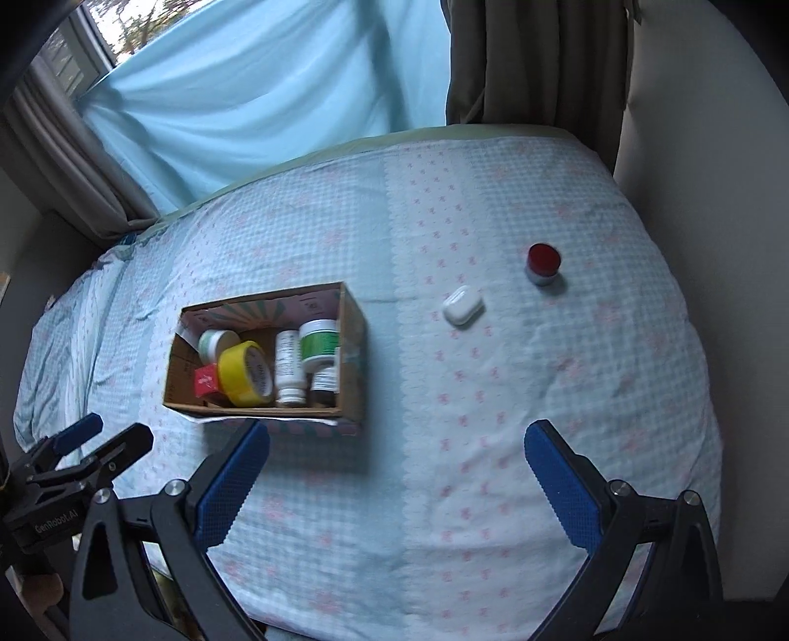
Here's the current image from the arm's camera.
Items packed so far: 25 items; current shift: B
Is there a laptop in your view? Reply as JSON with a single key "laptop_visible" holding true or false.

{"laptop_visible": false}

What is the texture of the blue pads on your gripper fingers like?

Fine, bumpy grid

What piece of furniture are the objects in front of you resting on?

A bed

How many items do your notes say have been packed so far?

25 items

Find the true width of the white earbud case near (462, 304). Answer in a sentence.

My estimate is 2.4 in.

